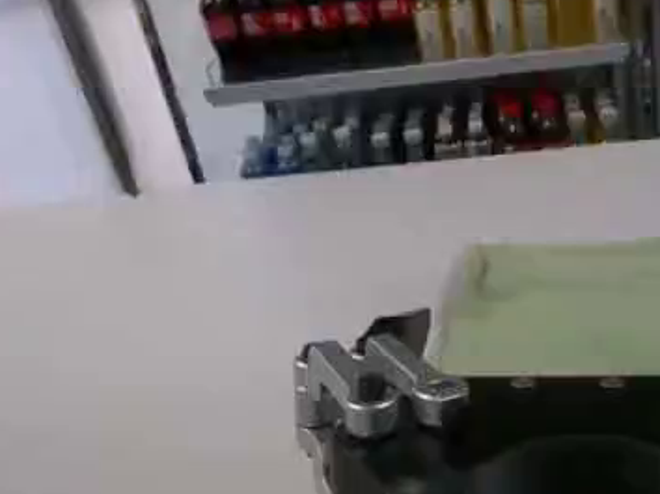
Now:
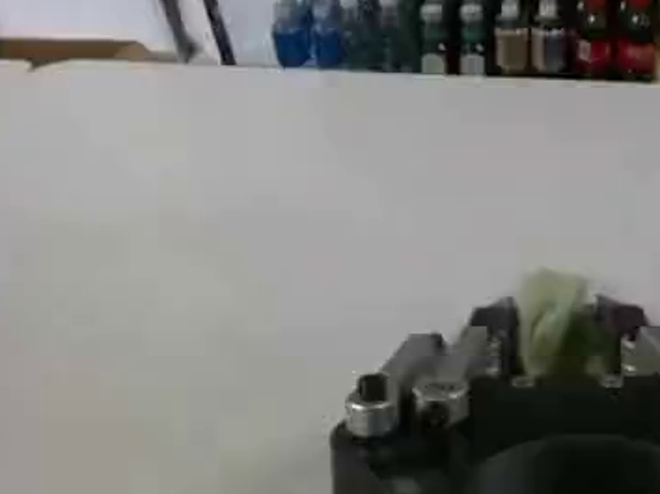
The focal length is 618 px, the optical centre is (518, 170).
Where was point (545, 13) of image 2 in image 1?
[473, 128]
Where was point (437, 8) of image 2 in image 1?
[384, 135]
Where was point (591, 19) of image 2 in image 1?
[512, 128]
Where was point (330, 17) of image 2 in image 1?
[293, 154]
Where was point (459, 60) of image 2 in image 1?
hidden
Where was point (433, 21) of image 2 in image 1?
[382, 146]
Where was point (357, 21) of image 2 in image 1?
[316, 154]
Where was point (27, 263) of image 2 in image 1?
[212, 287]
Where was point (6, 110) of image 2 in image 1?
[137, 221]
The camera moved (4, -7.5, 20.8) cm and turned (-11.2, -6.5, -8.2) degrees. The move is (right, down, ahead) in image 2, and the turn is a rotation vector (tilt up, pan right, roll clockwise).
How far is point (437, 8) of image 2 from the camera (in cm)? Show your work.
In image 1: (384, 135)
Lens distortion: small
Corrected for the turn = (384, 135) rotated by (11.2, 6.5, 8.2) degrees = (468, -1)
Disparity in x = 468 - 437 = 31 px
Pixels from centre = 468 - 518 = -50 px
Depth = (focal length × move right - pixels from centre × move ahead) / disparity = (618 × 4 - (-50) × 20.8) / 31 = (2472 - (-1040)) / 31 = 3512 / 31 = 113.3 cm
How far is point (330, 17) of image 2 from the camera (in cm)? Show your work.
In image 1: (293, 154)
Lens distortion: small
Corrected for the turn = (293, 154) rotated by (11.2, 6.5, 8.2) degrees = (377, 7)
Disparity in x = 377 - 330 = 47 px
Pixels from centre = 377 - 518 = -141 px
Depth = (focal length × move right - pixels from centre × move ahead) / disparity = (618 × 4 - (-141) × 20.8) / 47 = (2472 - (-2932.8)) / 47 = 5404.8 / 47 = 115.0 cm
